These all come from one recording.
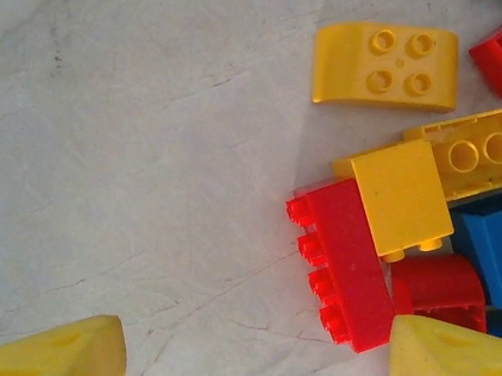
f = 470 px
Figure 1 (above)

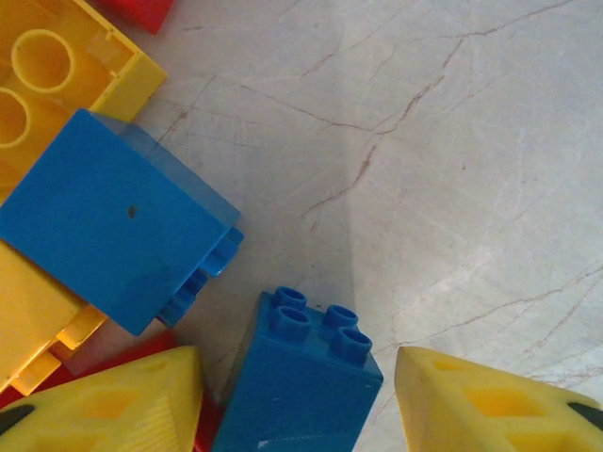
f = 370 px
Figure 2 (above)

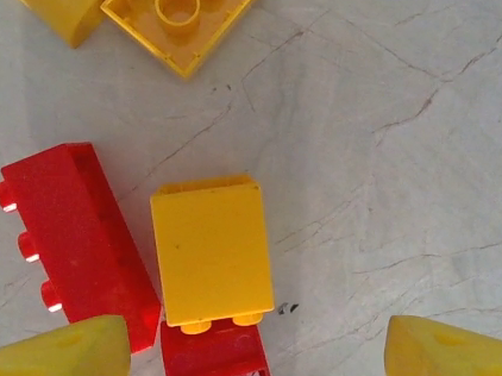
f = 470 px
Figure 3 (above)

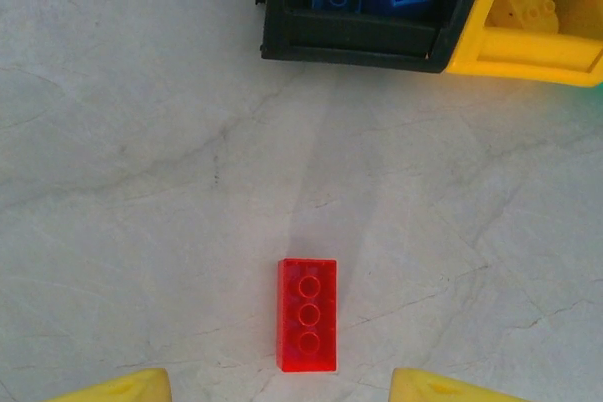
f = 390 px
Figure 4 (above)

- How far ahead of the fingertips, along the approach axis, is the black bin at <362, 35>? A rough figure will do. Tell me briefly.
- 195mm from the fingertips.
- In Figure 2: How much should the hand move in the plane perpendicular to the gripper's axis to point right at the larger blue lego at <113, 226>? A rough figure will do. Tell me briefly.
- 39mm to the left and 39mm up in the tool frame.
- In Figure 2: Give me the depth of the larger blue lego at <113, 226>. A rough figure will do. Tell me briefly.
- 76mm or so.
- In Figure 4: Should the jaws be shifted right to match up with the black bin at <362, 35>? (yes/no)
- Yes
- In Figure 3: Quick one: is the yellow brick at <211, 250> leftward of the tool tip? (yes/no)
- Yes
